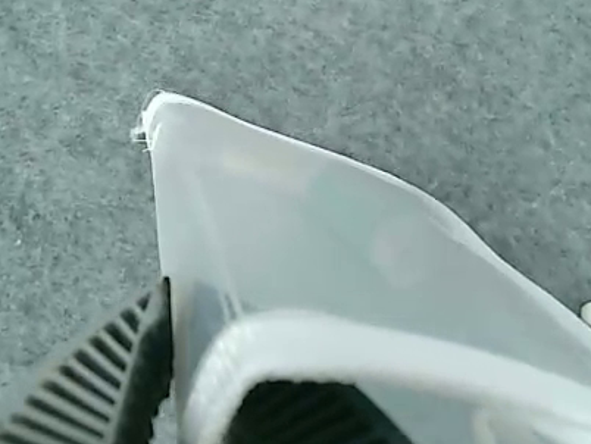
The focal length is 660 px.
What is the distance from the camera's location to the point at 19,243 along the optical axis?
0.251 metres

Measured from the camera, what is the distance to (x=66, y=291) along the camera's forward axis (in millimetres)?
252

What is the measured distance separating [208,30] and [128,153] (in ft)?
0.213

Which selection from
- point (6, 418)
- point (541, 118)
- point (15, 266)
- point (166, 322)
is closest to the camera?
point (6, 418)

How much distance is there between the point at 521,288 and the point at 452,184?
0.176ft

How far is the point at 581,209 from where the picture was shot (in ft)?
1.011

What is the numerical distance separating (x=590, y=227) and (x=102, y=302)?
0.216m

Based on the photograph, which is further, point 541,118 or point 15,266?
point 541,118

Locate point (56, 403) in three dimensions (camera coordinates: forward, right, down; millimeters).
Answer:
(95, -35, 27)

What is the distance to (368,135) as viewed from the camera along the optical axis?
0.957 feet

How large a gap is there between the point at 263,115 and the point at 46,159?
0.300 ft

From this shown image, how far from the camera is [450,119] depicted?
0.302 m

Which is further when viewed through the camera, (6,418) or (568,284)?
(568,284)

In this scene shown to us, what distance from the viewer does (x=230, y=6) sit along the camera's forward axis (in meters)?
0.288

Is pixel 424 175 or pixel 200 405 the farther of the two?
pixel 424 175

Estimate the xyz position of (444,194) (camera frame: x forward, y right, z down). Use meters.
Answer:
(0.295, 0.065, -0.012)

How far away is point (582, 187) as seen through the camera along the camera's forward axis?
310mm

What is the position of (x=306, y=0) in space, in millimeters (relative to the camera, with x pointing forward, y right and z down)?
(297, 5, -98)

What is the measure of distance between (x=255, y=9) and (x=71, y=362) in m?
0.220

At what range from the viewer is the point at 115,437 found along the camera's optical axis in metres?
0.089

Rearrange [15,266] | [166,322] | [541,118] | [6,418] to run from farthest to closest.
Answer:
[541,118], [15,266], [166,322], [6,418]

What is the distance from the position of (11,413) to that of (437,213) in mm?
224

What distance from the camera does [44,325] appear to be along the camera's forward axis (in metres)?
0.248
